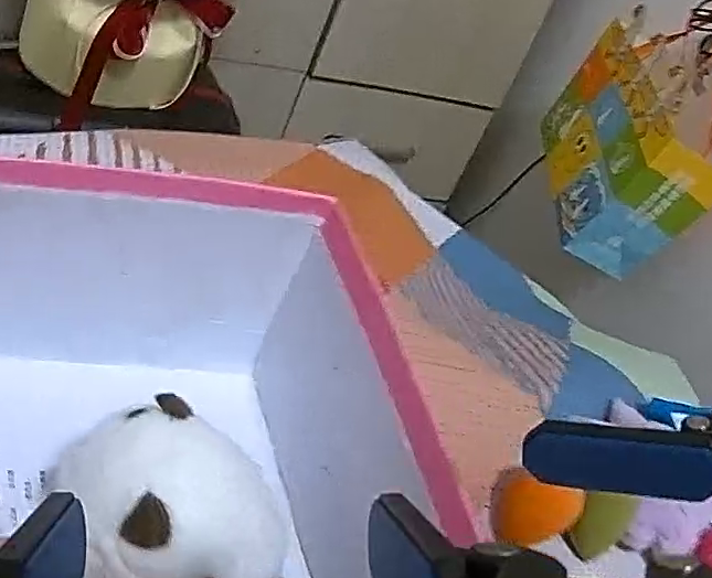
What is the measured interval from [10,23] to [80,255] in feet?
2.429

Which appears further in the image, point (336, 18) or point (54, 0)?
point (336, 18)

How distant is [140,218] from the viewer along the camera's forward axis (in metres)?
0.308

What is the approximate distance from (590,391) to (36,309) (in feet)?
1.168

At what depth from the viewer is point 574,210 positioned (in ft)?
3.175

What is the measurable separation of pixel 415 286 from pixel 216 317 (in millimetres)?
187

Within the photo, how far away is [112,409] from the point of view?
13.59 inches

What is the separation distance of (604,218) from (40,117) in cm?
63.1

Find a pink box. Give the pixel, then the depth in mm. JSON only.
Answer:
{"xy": [33, 175], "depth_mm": 279}

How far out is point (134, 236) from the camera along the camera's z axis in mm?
313

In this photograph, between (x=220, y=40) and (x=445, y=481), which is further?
(x=220, y=40)

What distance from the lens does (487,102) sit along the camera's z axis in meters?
1.296

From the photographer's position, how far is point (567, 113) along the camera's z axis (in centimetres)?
105.8

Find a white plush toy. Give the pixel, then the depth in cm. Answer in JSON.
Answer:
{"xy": [168, 511], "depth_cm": 24.7}

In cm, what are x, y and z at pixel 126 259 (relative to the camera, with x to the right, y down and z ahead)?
(-9.1, -1.2, 31.9)

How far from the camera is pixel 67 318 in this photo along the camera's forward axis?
0.333m

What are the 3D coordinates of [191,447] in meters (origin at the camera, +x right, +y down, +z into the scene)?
(-0.053, 0.052, 0.263)

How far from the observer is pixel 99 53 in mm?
749

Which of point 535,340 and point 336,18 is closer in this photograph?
point 535,340
